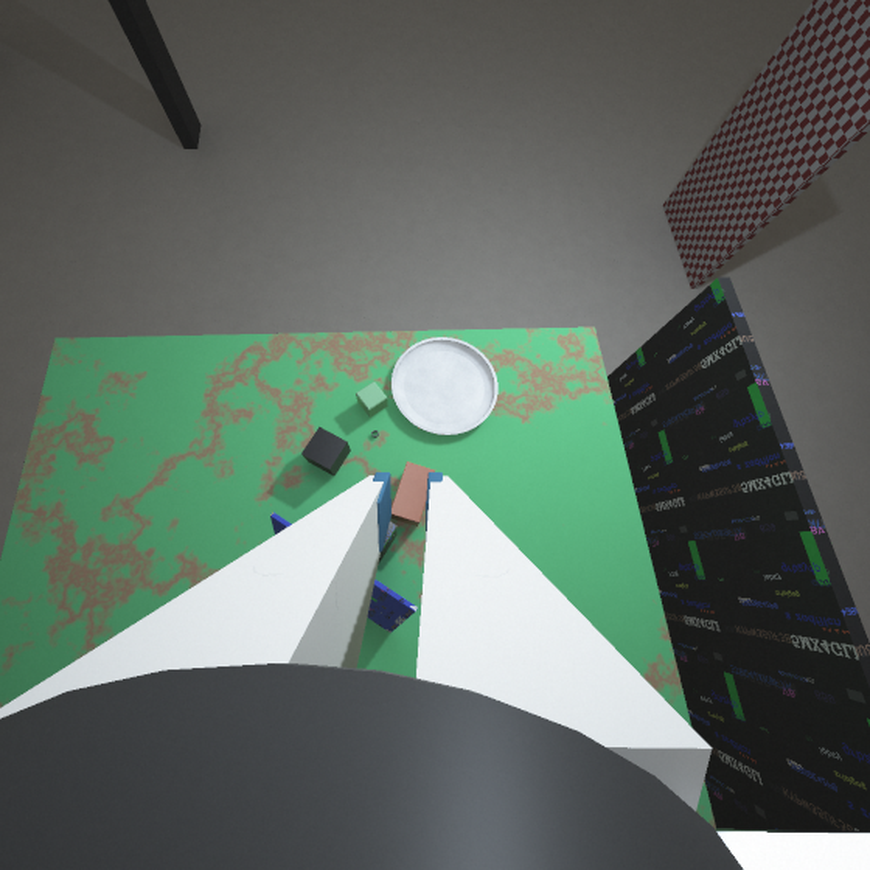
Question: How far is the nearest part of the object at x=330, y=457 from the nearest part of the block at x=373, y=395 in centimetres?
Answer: 5.5 cm

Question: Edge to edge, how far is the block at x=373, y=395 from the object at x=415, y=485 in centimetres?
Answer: 9.3 cm

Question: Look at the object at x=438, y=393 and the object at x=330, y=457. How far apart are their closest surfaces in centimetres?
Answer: 8.9 cm

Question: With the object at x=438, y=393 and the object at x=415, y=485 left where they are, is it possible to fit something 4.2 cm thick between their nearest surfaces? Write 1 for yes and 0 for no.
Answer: 1

